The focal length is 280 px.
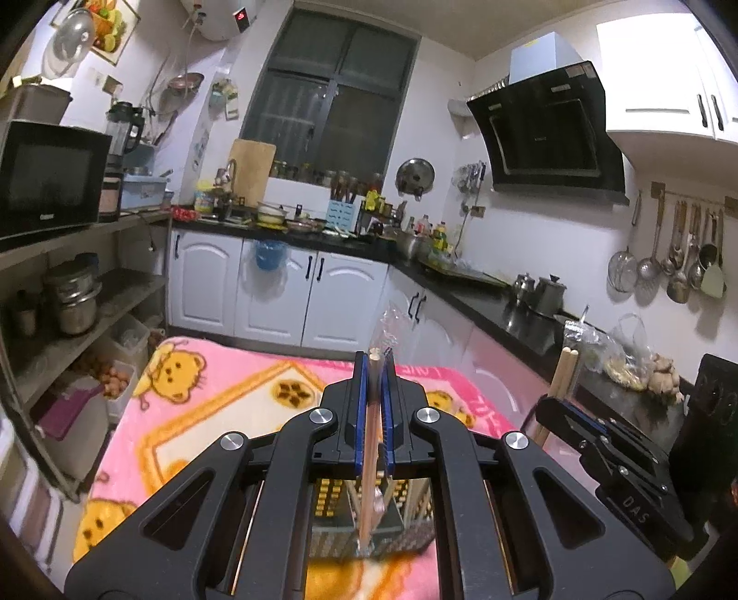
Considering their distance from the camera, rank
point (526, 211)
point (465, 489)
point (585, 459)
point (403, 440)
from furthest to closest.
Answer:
point (526, 211)
point (585, 459)
point (403, 440)
point (465, 489)

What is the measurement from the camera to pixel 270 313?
1.547 metres

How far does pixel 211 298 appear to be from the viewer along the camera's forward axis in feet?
4.677

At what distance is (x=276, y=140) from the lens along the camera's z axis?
186.3cm

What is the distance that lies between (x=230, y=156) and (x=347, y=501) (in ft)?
6.715

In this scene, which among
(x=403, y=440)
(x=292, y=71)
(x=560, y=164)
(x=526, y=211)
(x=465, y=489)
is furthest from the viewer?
(x=292, y=71)

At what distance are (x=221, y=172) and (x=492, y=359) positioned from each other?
5.454 ft

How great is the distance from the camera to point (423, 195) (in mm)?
2101

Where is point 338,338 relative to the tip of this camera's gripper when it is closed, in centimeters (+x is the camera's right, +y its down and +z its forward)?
(-18.1, 23.1, 156.5)

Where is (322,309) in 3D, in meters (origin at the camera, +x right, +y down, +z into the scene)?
(-0.267, 0.089, 1.612)

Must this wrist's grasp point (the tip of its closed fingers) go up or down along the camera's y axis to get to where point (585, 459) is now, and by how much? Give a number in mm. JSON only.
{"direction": "down", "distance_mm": 57}

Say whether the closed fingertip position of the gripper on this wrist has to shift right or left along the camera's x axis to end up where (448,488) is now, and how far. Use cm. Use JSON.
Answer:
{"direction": "right", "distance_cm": 1.8}

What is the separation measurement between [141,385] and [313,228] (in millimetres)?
1465

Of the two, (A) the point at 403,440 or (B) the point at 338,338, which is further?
(B) the point at 338,338

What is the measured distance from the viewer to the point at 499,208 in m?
1.578

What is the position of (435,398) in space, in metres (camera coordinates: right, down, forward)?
(0.160, 0.251, 0.639)

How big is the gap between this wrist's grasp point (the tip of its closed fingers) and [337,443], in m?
0.060

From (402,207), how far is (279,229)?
0.979 m

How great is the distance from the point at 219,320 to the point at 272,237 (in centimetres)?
57.9

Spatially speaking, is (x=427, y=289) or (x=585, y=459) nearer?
(x=585, y=459)

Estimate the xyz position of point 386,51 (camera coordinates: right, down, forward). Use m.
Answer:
(0.153, -2.077, 1.777)

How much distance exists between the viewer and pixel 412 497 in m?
0.265

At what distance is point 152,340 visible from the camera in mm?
1029

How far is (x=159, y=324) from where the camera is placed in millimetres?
1259

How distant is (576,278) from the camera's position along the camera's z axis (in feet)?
3.342

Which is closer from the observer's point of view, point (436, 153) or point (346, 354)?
point (346, 354)

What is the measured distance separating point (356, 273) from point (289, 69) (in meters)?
1.762
